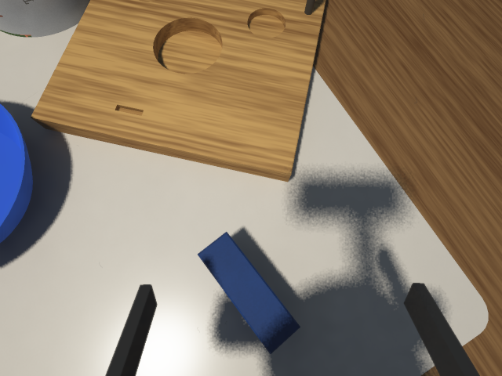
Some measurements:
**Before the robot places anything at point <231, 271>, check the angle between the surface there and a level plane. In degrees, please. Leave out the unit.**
0

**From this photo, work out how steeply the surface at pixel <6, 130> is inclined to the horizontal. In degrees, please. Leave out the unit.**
60

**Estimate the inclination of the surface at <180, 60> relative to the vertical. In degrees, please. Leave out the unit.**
90

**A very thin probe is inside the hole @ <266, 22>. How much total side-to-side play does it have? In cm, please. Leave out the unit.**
2.8

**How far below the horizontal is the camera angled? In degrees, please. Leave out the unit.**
73

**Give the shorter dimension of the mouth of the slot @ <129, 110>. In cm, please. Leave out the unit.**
0.4

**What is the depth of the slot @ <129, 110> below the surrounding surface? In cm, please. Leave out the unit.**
0.3

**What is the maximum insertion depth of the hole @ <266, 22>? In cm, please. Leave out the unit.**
0.6

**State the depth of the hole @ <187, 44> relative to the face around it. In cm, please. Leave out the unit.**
1.2

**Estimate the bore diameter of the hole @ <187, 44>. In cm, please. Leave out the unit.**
4.8

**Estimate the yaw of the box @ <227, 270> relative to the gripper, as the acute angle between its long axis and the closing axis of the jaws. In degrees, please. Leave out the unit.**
52

